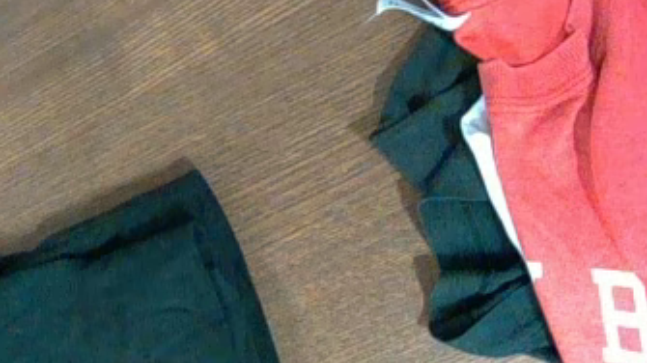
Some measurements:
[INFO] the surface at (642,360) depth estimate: 27.8 cm
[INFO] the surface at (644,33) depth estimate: 29.3 cm
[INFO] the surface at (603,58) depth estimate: 29.5 cm
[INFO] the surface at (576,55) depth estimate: 29.6 cm
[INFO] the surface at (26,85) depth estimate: 33.9 cm
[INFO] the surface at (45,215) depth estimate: 32.9 cm
